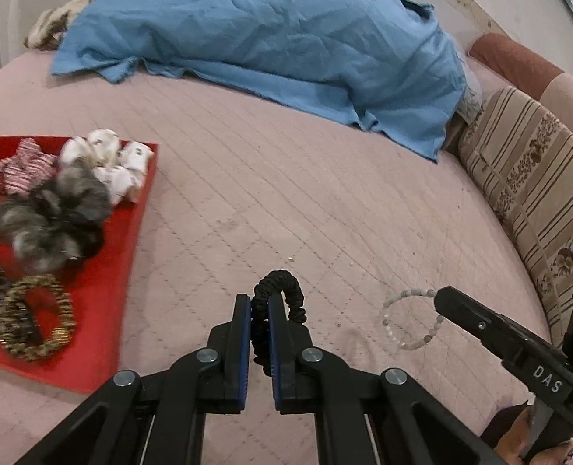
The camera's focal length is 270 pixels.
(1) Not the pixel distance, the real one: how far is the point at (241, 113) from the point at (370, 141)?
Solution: I'd say 0.267 metres.
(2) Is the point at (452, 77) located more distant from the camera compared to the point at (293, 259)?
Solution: yes
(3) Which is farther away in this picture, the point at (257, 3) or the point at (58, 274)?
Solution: The point at (257, 3) is further away.
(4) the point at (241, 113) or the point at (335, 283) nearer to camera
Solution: The point at (335, 283) is the nearer one.
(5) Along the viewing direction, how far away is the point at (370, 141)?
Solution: Close to 0.513 metres.
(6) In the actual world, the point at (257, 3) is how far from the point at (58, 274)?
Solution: About 0.577 metres apart.
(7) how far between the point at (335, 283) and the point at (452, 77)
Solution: My estimate is 0.668 metres.
